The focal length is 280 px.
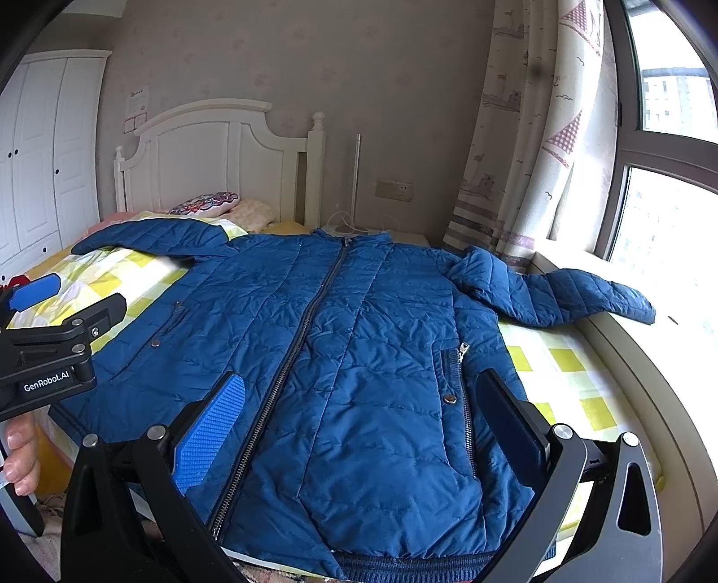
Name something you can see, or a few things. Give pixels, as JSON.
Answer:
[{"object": "window ledge", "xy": [628, 341]}]

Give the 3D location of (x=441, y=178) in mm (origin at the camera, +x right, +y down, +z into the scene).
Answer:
(383, -557, 1179)

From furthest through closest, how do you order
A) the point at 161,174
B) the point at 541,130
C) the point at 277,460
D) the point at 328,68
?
the point at 161,174 → the point at 328,68 → the point at 541,130 → the point at 277,460

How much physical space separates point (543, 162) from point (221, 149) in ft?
4.543

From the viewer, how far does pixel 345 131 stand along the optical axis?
111.3 centimetres

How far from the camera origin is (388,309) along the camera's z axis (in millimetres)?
380

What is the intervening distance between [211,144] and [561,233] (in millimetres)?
1626

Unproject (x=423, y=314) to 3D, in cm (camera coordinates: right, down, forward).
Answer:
(8.7, 2.4, 37.6)

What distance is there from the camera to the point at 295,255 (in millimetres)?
550

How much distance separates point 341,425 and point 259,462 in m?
0.075

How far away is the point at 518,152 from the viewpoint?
0.642 meters

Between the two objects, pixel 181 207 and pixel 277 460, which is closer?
pixel 277 460

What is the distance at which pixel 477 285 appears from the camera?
43.4 cm

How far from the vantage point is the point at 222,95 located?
3.384 ft

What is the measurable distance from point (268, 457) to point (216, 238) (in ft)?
1.698

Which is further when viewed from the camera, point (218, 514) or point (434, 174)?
point (434, 174)

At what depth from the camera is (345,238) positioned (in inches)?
24.80

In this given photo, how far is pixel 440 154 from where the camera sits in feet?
3.696
